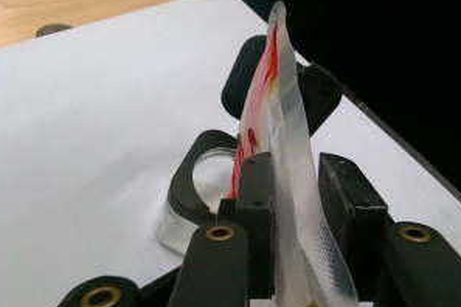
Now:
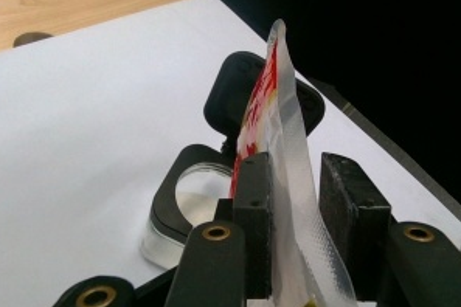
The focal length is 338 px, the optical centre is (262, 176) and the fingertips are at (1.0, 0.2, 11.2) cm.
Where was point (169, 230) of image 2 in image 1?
[187, 211]
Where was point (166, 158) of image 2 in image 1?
[183, 144]
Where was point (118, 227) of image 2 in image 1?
[134, 212]
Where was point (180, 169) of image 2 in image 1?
[197, 154]
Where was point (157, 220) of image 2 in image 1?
[175, 202]
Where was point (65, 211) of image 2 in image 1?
[84, 196]
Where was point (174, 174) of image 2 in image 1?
[191, 158]
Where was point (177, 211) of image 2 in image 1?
[194, 193]
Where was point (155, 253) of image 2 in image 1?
[171, 237]
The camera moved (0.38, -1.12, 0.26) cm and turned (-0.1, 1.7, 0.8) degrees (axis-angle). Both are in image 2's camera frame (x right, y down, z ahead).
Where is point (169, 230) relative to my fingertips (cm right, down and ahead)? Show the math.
Match in image 1: (187, 211)
Lens distortion: small
Corrected for the turn = (187, 211) rotated by (0.1, -1.7, -0.8) degrees = (177, 212)
Disparity in y = 212 - 230 = -18 px
Pixels from centre = 212 - 176 = 36 px
Depth = (focal length * move down - pixels from centre * move ahead) / disparity = (338 * (-1.12) - 36 * 0.26) / (-18) = (-378.56 - 9.36) / (-18) = -387.92 / (-18) = 21.6 cm
Right of the camera = (x - centre x) * depth / focal length = (169 - 262) * 21.6 / 338 = -5.9 cm
Down from the camera = (y - centre y) * depth / focal length = (230 - 176) * 21.6 / 338 = 3.5 cm
From the fingertips = (right, down, depth) - fingertips = (-5.9, 3.5, 21.6) - (1.0, 0.2, 11.2) = (-6.9, 3.3, 10.4) cm
Between the fingers? no
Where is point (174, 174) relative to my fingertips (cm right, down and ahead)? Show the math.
Match in image 1: (191, 158)
Lens distortion: small
Corrected for the turn = (191, 158) rotated by (0.1, -1.7, -0.8) degrees = (180, 158)
Disparity in y = 158 - 174 = -16 px
Pixels from centre = 158 - 176 = -18 px
Depth = (focal length * move down - pixels from centre * move ahead) / disparity = (338 * (-1.12) - (-18) * 0.26) / (-16) = (-378.56 - (-4.68)) / (-16) = -373.88 / (-16) = 23.4 cm
Right of the camera = (x - centre x) * depth / focal length = (174 - 262) * 23.4 / 338 = -6.1 cm
Down from the camera = (y - centre y) * depth / focal length = (174 - 176) * 23.4 / 338 = -0.1 cm
From the fingertips = (right, down, depth) - fingertips = (-6.1, -0.1, 23.4) - (1.0, 0.2, 11.2) = (-7.1, -0.3, 12.2) cm
Between the fingers? no
